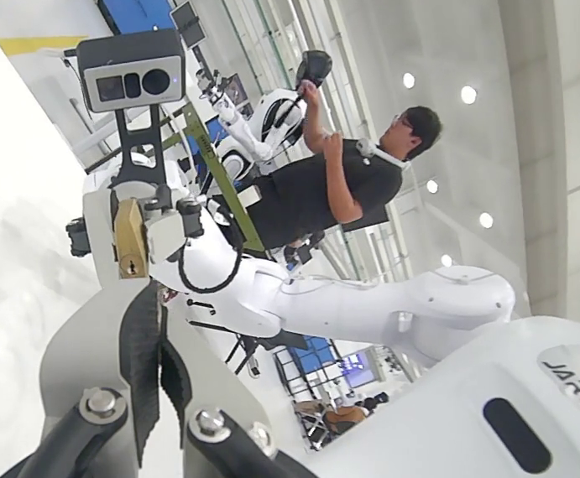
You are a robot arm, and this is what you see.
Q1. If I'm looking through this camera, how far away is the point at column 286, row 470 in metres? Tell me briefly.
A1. Its depth is about 0.08 meters.

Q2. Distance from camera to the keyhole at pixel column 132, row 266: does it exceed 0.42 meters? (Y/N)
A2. N

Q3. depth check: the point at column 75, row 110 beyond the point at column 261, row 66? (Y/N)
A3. N

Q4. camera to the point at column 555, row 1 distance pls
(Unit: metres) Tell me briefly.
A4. That's 4.37 meters.

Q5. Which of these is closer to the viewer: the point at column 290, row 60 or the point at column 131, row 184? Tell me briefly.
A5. Looks like the point at column 131, row 184.

